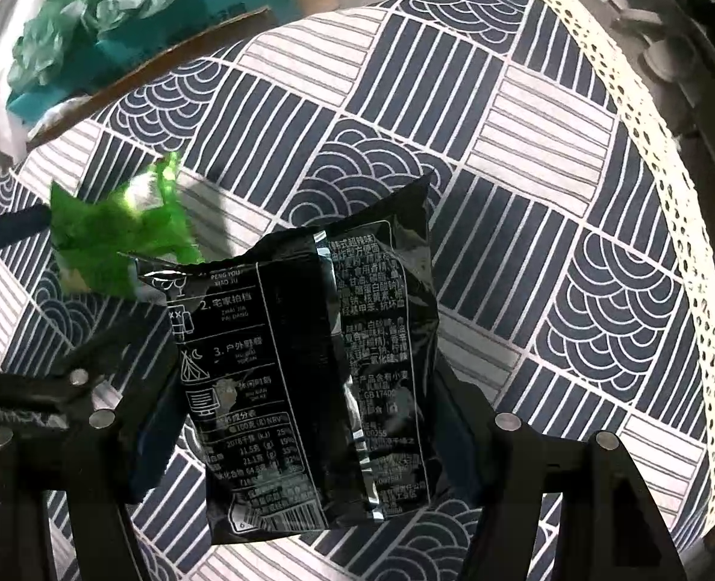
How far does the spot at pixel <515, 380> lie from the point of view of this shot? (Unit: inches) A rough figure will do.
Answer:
7
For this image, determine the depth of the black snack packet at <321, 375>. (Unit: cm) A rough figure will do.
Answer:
10
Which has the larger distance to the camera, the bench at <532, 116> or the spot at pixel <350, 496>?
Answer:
bench at <532, 116>
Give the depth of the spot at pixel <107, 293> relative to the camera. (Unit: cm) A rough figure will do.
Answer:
16
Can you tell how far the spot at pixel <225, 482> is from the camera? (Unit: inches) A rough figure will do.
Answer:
4
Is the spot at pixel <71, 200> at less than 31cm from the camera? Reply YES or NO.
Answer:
YES
